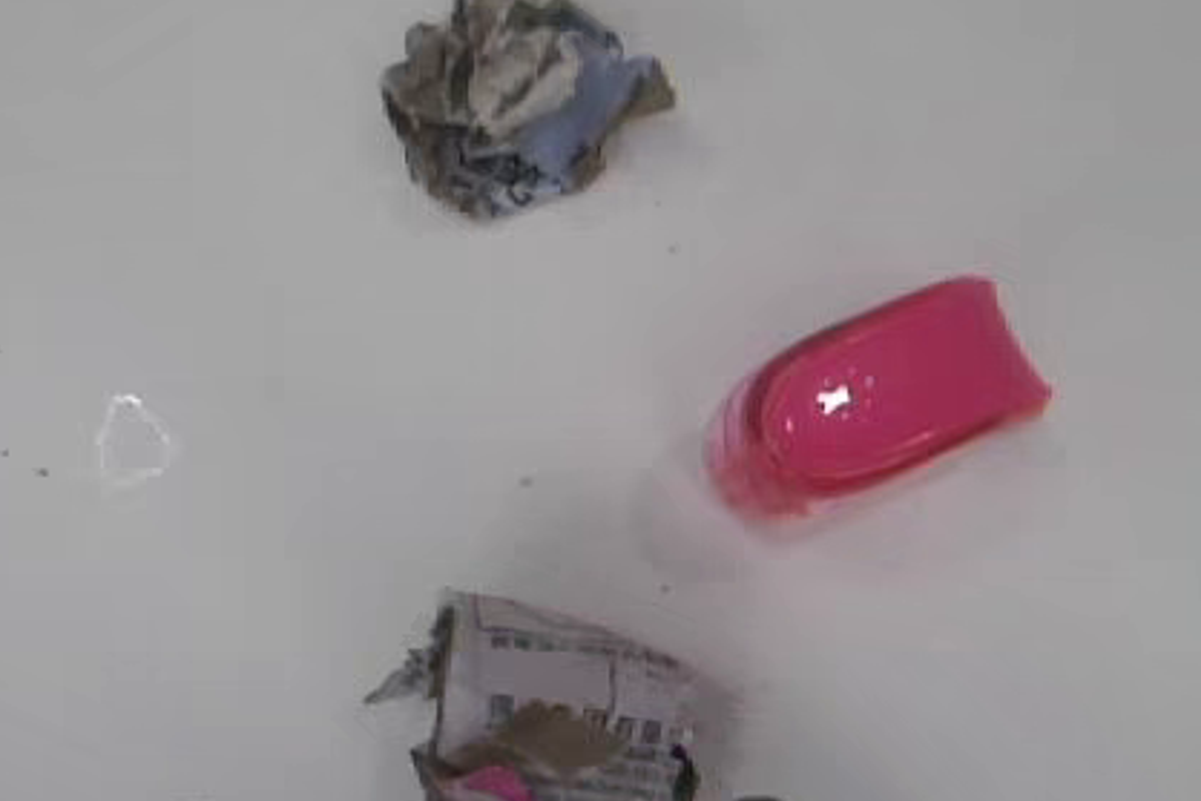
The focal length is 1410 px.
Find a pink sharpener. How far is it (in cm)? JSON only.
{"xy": [912, 377], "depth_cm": 15.9}
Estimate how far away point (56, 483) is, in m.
0.203
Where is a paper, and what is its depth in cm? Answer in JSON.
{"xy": [509, 96], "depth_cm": 17.9}
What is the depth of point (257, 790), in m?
0.196
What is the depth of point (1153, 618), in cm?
18.7
